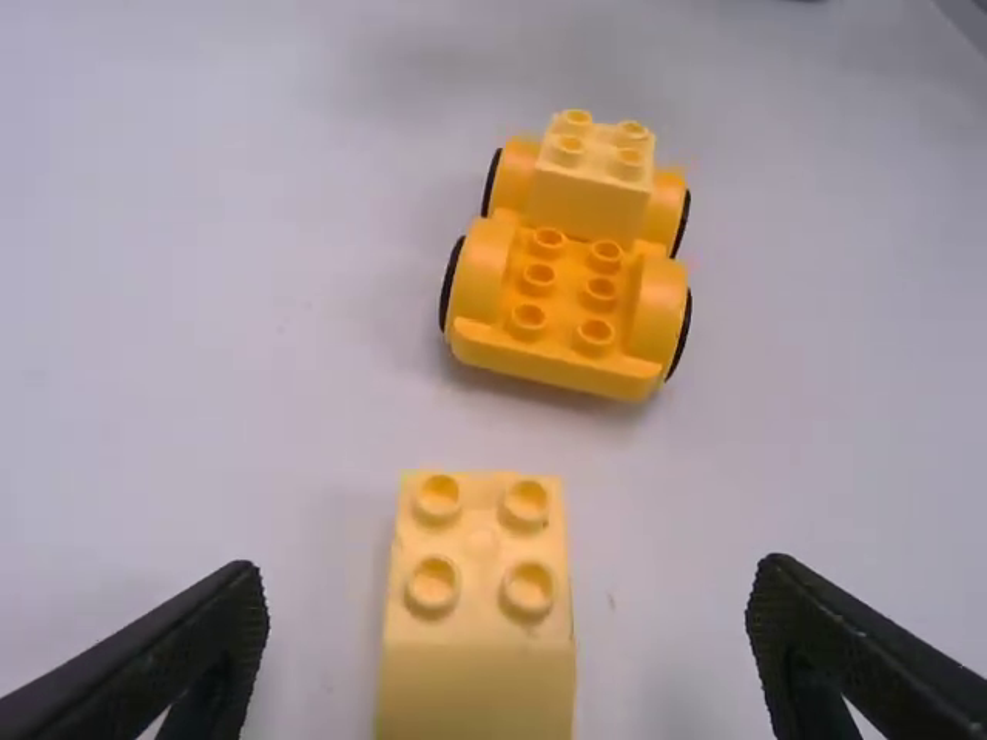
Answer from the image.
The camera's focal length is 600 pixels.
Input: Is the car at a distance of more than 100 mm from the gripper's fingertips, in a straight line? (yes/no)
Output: No
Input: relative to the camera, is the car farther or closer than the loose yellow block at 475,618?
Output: farther
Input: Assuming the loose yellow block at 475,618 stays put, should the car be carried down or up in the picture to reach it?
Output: down
